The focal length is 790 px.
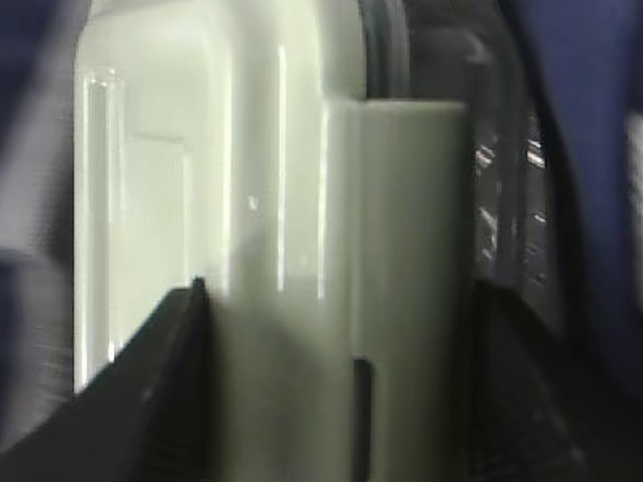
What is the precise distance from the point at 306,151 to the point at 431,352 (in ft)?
0.10

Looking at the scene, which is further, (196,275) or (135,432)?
(196,275)

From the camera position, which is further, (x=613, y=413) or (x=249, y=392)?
(x=249, y=392)

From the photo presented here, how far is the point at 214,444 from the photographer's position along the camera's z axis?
111 millimetres

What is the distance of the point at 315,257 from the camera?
0.10 meters

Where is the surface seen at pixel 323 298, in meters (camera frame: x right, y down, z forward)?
(0.000, 0.007, 0.099)

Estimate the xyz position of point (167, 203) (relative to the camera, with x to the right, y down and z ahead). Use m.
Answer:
(-0.024, -0.006, 0.123)

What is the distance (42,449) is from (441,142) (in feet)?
0.19

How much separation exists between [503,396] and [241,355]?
0.04m

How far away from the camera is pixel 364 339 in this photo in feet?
0.32

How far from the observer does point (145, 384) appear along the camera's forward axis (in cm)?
8.9

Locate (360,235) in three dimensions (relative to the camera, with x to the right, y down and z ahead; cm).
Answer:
(0.5, -0.1, 9.7)

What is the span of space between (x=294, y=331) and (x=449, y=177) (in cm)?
2.8

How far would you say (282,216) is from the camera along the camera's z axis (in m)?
0.10

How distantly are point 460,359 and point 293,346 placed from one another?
2.3cm

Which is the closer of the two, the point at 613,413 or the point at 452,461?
the point at 613,413

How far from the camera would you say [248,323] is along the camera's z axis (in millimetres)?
107

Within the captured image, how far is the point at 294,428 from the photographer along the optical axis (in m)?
0.10

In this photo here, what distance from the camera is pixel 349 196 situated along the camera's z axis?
9.7cm

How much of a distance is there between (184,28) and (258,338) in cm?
4.6

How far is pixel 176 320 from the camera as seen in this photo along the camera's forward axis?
103 mm
